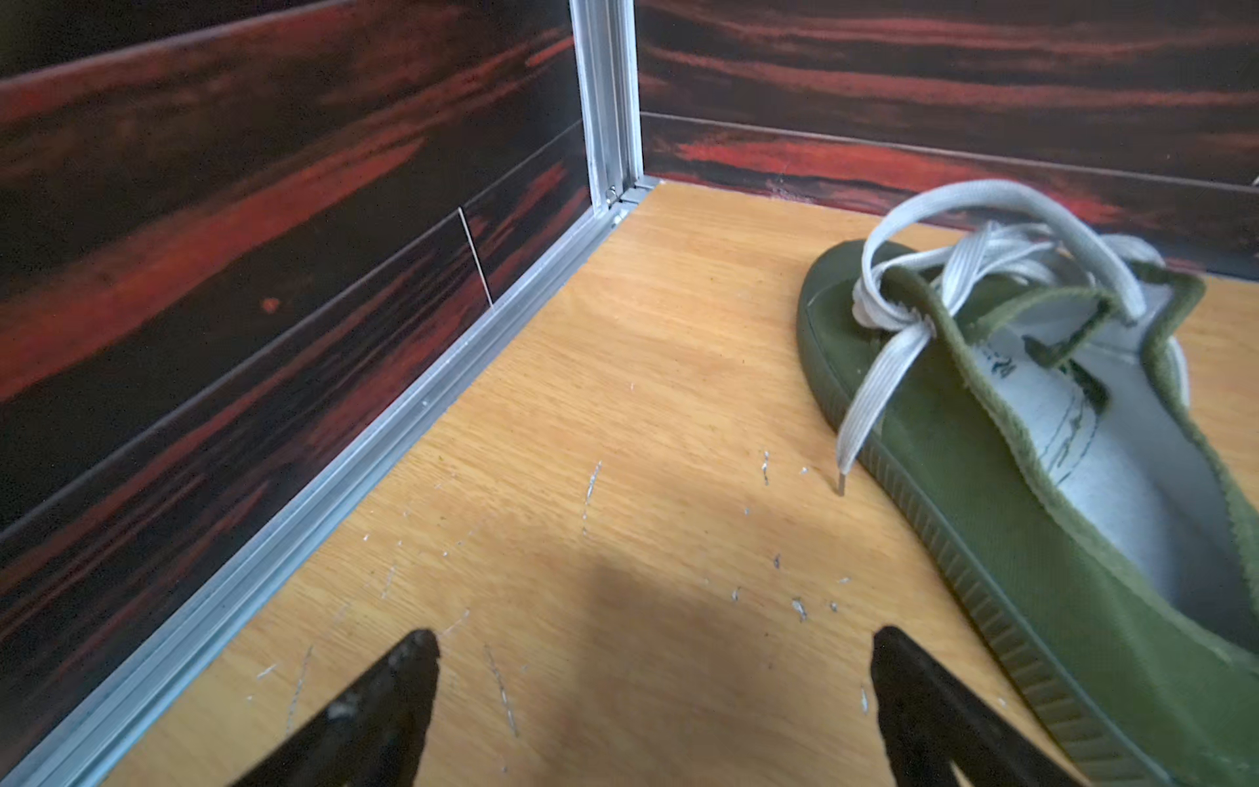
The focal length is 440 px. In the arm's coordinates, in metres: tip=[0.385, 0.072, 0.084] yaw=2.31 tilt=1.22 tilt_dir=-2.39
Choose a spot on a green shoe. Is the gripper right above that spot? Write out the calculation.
Green shoe: pixel (1134, 575)
Spot straight below the gripper: (648, 719)
Offset right in the picture: about 0.145 m
Offset up in the picture: about 0.024 m
Picture right, in the arm's axes = (cos(yaw), sin(yaw)) = (cos(2.31), sin(2.31)) = (-0.674, 0.739)
Picture up, in the arm's axes = (-sin(yaw), cos(yaw)) = (-0.739, -0.674)
Move = offset right * picture right + offset up * picture up = 0.145 * (-0.674, 0.739) + 0.024 * (-0.739, -0.674) = (-0.115, 0.091) m
Target = tip + move = (0.385, 0.072) + (-0.115, 0.091) = (0.270, 0.163) m
Length of the move = sqrt((-0.115)^2 + 0.091^2) = 0.147 m
Lined up (within 0.02 m)? 0.147 >= 0.02, so no
